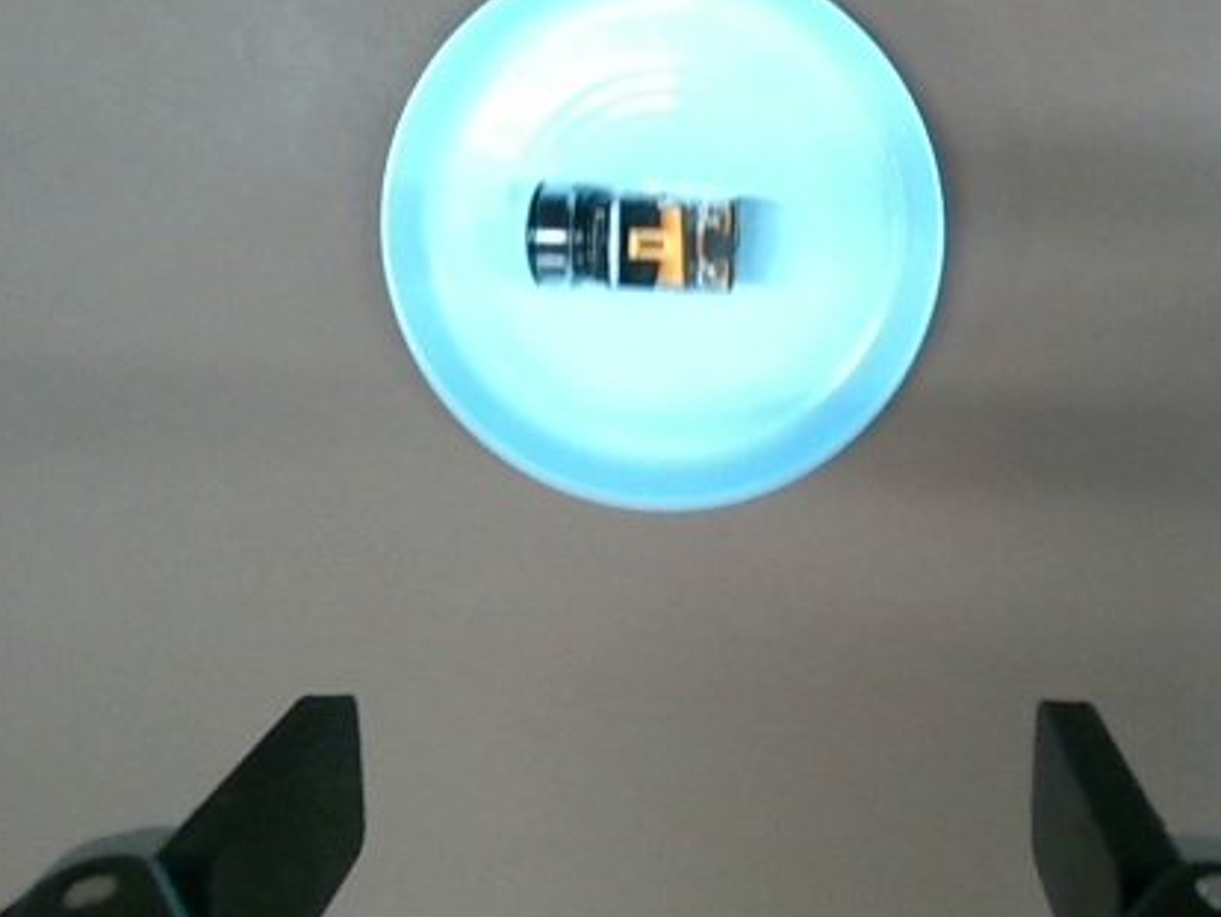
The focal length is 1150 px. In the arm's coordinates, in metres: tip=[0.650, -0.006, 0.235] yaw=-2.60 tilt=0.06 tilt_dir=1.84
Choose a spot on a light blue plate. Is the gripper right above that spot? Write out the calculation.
Light blue plate: pixel (679, 69)
Where the gripper would land: (751, 412)
Error right in the image ≈ -0.022 m
Error up in the image ≈ 0.117 m
Image right, in the arm's axes = (cos(yaw), sin(yaw)) = (cos(-2.60), sin(-2.60)) = (-0.857, -0.516)
Image up, in the arm's axes = (-sin(yaw), cos(yaw)) = (0.516, -0.857)
Move = error right * image right + error up * image up = -0.022 * (-0.857, -0.516) + 0.117 * (0.516, -0.857) = (0.079, -0.089) m
Goal = tip + move = (0.650, -0.006) + (0.079, -0.089) = (0.729, -0.095) m
Distance to move = sqrt(0.079^2 + (-0.089)^2) = 0.119 m
Lined up (within 0.02 m)? 0.119 >= 0.02, so no
